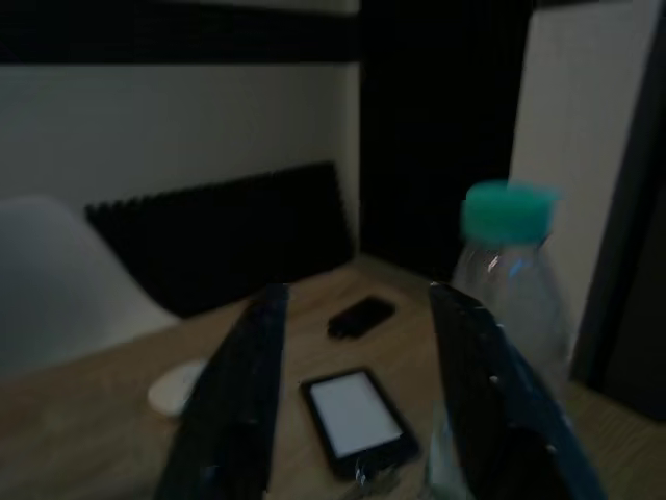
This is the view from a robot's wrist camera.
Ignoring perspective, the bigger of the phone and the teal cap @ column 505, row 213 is the phone.
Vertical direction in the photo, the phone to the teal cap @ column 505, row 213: up.
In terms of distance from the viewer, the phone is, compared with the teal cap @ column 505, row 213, farther.
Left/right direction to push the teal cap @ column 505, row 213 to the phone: left.
